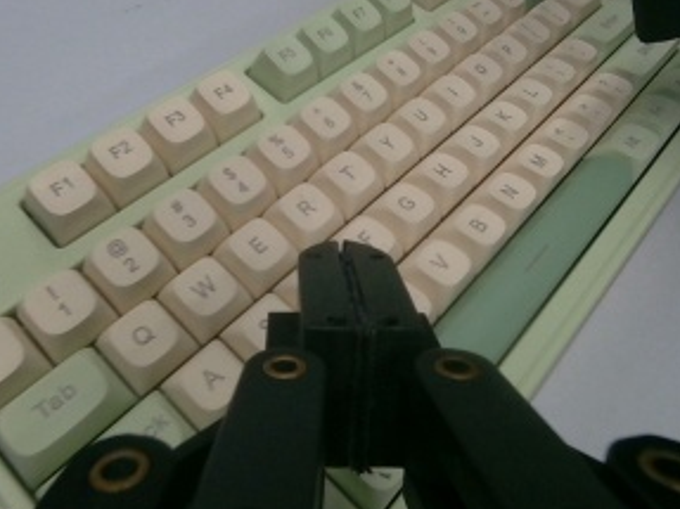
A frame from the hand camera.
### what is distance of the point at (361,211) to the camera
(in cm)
15.8 centimeters.

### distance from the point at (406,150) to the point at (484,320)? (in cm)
Approximately 5.9 centimeters.

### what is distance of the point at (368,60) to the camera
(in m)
The depth is 0.190 meters.

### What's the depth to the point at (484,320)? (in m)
0.139 meters, roughly.

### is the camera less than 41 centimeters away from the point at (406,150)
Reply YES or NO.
YES

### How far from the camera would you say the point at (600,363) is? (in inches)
Somewhere near 6.7 inches.

